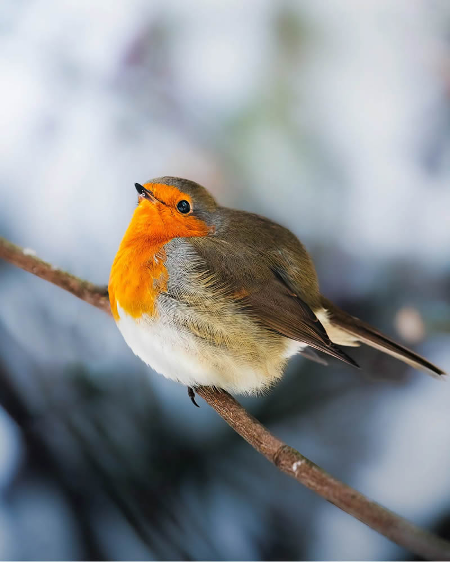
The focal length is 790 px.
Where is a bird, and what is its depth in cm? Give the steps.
Location: (226, 294)
Opposite edges: (119, 246), (437, 375)
Span in the image = √((437 - 119)² + (375 - 246)²) = 343 px
True span ≈ 12.3 cm
Distance = focal length × true span / span in the image = 790 × 12.3 / 343 = 28.3 cm
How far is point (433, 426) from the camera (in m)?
0.33
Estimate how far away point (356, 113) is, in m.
0.36
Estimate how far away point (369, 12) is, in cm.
35.3
